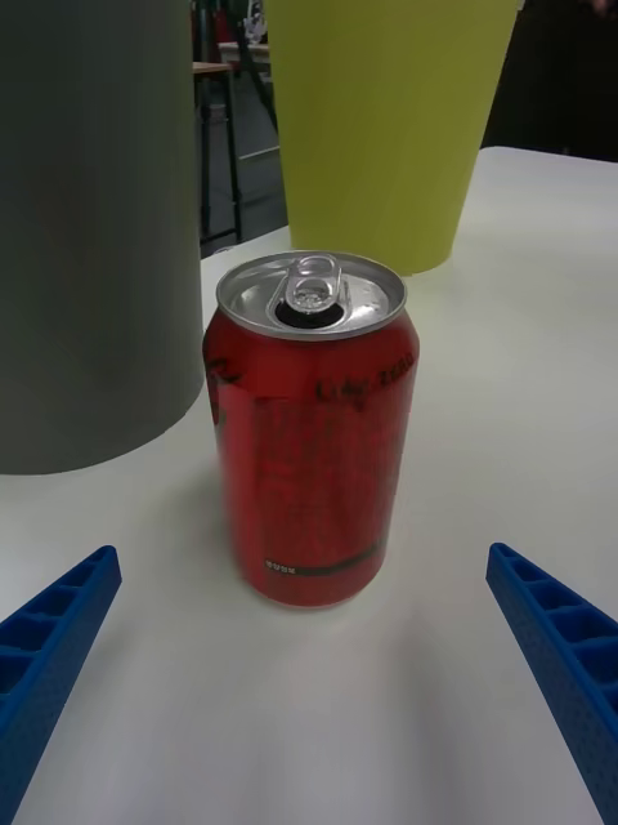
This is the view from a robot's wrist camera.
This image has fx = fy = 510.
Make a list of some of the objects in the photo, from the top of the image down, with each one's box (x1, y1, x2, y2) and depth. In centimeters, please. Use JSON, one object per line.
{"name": "yellow-green bin", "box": [267, 0, 519, 275], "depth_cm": 35.8}
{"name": "dark gray bin", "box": [0, 0, 203, 473], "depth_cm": 22.5}
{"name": "red soda can", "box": [203, 253, 420, 606], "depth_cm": 13.2}

